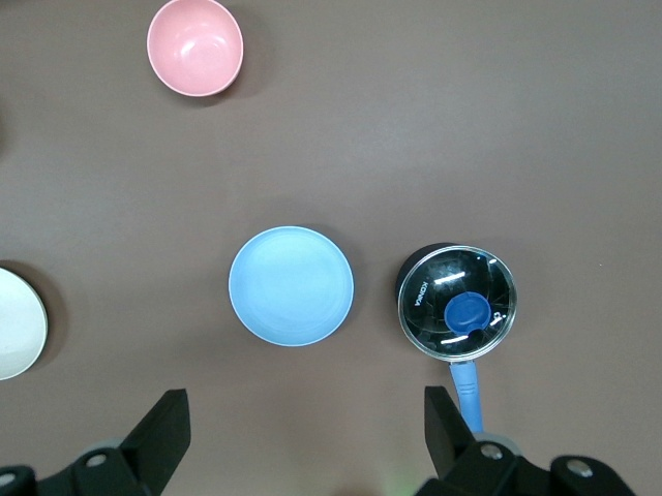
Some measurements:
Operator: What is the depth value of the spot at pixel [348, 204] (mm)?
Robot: 637 millimeters
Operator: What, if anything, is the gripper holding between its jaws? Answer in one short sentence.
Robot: The gripper isn't holding anything between its jaws.
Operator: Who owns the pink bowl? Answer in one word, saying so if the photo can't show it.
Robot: Unknown
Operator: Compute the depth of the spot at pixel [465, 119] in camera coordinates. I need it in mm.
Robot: 612 millimeters
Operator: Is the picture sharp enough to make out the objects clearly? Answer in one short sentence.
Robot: Yes, the picture is clear and the objects are easy to make out.
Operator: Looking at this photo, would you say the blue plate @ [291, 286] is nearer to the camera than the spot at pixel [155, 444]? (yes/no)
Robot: no
